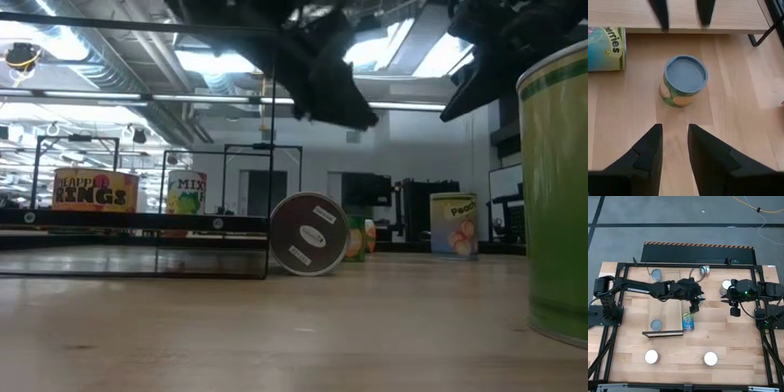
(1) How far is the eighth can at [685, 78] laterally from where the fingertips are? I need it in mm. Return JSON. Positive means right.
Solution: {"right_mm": 26}
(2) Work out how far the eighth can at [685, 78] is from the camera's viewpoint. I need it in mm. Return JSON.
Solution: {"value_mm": 274}
